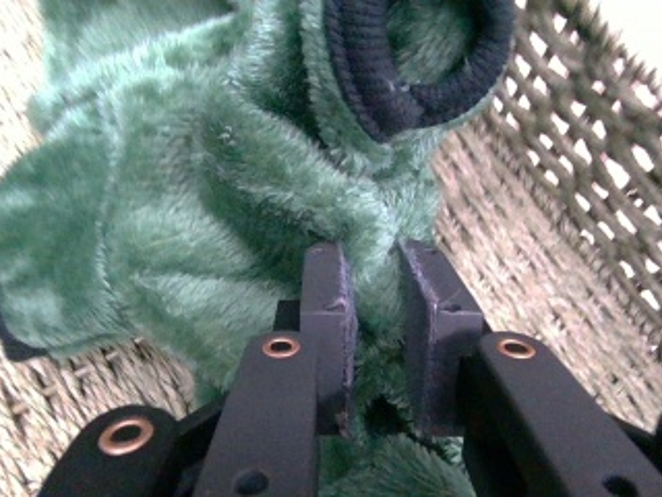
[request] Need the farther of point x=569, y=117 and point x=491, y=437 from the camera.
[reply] point x=569, y=117
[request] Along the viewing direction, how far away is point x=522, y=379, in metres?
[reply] 0.063 meters
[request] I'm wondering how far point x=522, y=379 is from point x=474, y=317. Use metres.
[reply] 0.014 meters
